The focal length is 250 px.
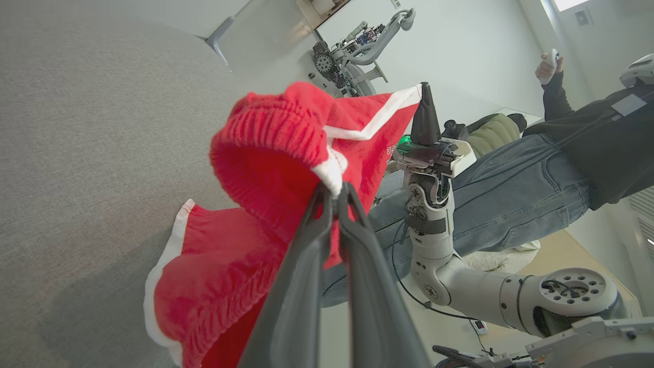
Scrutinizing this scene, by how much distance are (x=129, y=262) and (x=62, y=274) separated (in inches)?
2.22

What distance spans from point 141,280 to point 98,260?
0.047m

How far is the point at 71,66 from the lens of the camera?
0.285 metres

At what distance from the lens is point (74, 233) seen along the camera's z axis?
0.223 m

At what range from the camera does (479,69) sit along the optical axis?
10.266ft

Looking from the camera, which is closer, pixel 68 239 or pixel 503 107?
pixel 68 239

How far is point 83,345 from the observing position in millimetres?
201

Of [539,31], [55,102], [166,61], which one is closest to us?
[55,102]

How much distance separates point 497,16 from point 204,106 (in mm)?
3814

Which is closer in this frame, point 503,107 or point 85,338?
point 85,338

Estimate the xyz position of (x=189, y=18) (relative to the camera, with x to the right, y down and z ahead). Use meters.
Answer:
(-0.515, -0.599, 0.914)

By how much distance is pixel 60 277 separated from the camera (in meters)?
0.202

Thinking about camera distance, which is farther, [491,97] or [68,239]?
[491,97]

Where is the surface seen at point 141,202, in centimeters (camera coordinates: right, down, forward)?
(-22.0, 3.1, 29.1)

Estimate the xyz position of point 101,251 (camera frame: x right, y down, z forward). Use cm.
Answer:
(-22.3, 7.4, 23.8)

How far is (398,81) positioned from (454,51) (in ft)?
2.515

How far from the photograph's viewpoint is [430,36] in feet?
10.223

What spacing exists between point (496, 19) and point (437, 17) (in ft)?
2.297

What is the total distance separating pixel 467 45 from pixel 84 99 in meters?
3.806

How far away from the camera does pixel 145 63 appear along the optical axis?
1.288 ft

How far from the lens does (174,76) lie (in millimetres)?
436

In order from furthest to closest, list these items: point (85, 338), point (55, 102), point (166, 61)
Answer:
point (166, 61) → point (55, 102) → point (85, 338)

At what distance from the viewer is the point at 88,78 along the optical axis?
0.972 ft
